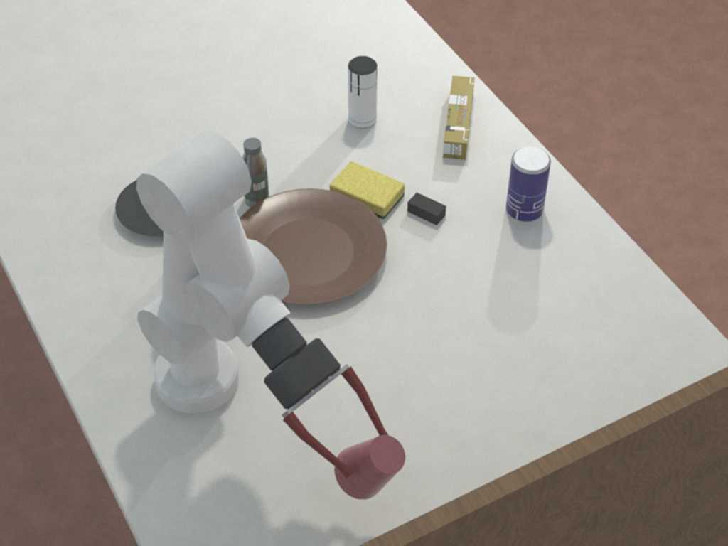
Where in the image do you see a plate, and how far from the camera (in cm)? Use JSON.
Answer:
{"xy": [318, 242], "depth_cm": 217.0}

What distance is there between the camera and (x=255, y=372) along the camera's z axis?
6.527 feet

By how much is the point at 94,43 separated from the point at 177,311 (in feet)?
3.111

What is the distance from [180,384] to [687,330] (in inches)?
31.74

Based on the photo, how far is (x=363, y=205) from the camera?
2203mm

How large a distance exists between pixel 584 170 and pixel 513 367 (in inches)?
60.02

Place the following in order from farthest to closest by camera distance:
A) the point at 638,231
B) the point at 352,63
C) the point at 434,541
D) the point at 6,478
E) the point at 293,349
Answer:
the point at 638,231 → the point at 6,478 → the point at 352,63 → the point at 293,349 → the point at 434,541

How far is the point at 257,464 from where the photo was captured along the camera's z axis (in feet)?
6.153

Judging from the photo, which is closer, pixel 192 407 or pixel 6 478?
pixel 192 407

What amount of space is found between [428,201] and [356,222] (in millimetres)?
131

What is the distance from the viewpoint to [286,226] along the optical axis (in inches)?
86.42

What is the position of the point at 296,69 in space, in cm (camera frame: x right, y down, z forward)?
(-13.1, -39.6, 248.5)

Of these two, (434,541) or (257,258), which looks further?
(257,258)

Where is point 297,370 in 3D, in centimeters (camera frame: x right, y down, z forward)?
(-8.8, 12.9, 169.4)

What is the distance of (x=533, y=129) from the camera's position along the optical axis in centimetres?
352.9

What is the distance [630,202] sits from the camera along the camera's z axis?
10.958 feet

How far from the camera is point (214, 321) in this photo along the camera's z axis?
171.3cm

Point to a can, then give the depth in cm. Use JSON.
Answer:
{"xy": [362, 91], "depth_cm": 229.9}

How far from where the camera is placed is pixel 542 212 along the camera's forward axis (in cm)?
220.6
